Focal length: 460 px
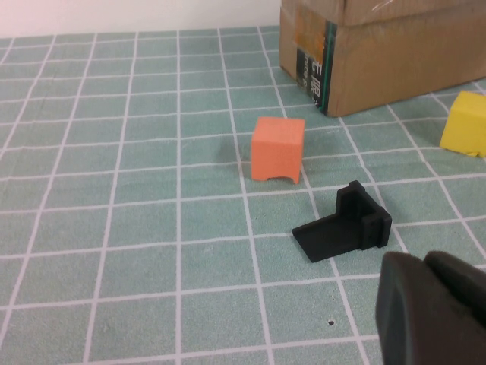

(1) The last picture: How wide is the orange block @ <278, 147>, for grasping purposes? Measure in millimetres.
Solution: 37
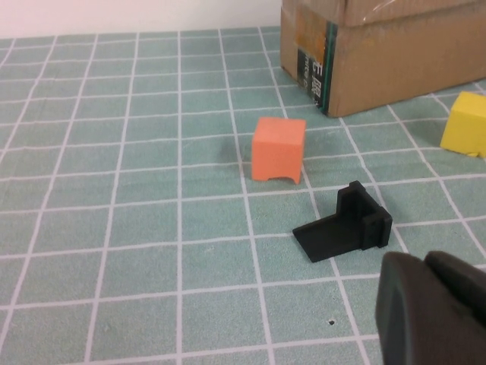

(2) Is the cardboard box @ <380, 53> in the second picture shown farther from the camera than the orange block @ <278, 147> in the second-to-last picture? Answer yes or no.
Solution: Yes.
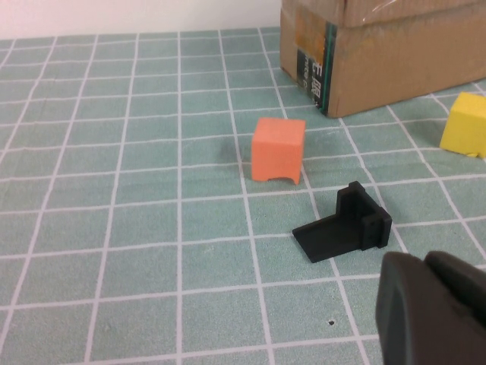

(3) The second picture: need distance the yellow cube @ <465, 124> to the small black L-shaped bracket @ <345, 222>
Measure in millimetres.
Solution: 132
